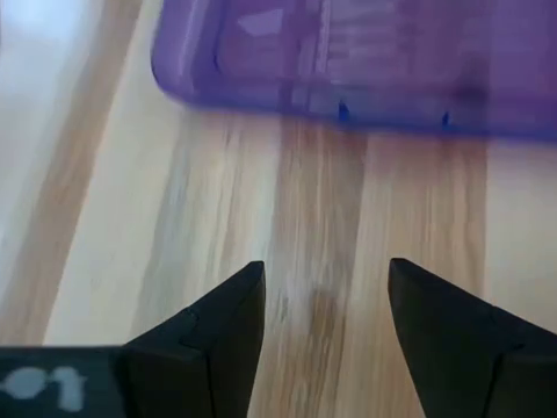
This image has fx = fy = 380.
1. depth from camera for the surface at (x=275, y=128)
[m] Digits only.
0.169
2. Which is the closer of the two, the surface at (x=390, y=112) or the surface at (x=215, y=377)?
surface at (x=215, y=377)
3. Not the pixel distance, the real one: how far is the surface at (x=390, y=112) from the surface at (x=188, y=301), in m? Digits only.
0.115
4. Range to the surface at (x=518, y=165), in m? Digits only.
0.134
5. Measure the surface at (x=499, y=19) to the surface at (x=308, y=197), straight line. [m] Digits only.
0.110
